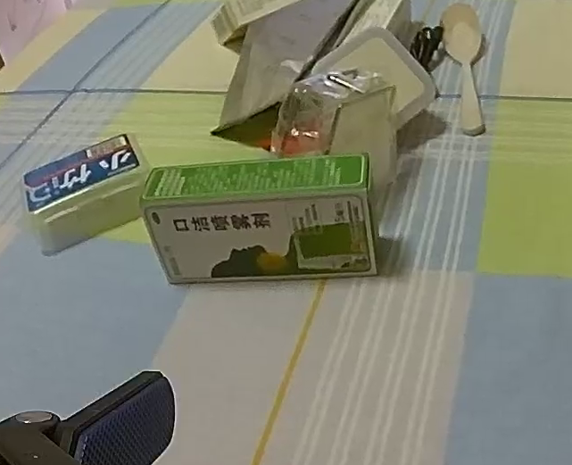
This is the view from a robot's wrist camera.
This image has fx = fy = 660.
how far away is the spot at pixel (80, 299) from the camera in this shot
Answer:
Approximately 362 millimetres.
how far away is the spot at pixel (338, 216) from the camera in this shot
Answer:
Approximately 312 millimetres.
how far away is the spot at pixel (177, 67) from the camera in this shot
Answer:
Approximately 556 millimetres.
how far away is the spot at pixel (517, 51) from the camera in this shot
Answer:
Approximately 478 millimetres.
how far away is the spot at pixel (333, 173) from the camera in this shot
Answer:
Approximately 311 millimetres.
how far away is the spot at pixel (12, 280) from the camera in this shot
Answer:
Approximately 385 millimetres.
